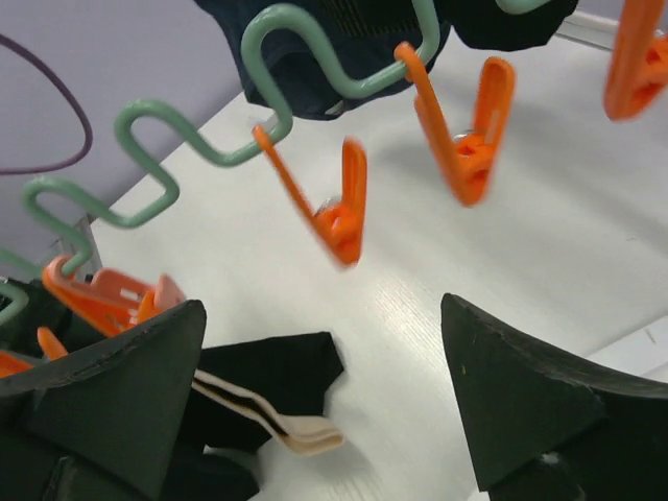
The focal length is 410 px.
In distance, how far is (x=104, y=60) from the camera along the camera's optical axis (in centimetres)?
63.4

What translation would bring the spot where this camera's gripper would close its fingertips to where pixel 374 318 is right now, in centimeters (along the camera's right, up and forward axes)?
(4.5, -4.9, 28.4)

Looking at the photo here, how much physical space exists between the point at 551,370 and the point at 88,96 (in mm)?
768

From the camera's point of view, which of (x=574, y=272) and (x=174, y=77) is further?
(x=174, y=77)

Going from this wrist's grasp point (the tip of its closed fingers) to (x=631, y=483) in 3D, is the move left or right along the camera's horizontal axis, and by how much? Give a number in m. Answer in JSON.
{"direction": "right", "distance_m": 0.047}

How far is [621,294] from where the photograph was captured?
354mm

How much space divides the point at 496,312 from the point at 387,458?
0.166 metres

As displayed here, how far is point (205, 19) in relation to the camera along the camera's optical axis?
2.216 feet

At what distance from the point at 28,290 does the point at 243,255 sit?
251 mm

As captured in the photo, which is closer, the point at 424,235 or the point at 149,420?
the point at 149,420

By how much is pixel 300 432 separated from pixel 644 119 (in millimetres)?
457

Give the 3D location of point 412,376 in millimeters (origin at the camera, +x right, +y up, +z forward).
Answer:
(72, -116, 389)

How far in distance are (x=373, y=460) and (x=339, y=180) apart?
33.7 cm

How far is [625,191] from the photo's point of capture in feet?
1.293

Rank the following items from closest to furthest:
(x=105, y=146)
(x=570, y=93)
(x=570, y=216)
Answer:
(x=570, y=216) < (x=570, y=93) < (x=105, y=146)

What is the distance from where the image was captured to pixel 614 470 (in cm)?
6.0

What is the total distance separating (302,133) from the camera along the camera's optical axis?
62.5 centimetres

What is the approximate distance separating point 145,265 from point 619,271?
0.598 m

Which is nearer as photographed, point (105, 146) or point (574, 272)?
point (574, 272)

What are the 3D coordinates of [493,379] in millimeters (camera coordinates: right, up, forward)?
(38, -31, 100)

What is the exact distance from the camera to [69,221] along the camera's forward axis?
75.1cm

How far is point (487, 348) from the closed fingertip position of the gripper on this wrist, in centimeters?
6.3

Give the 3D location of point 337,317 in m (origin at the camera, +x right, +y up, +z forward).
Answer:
(0.002, -0.070, 0.450)

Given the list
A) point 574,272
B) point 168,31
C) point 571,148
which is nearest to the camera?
point 574,272

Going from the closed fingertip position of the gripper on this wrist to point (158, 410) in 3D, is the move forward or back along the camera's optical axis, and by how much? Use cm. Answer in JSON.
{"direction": "back", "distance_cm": 3.9}

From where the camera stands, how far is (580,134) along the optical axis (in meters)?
0.442

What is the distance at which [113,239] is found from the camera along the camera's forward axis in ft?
2.255
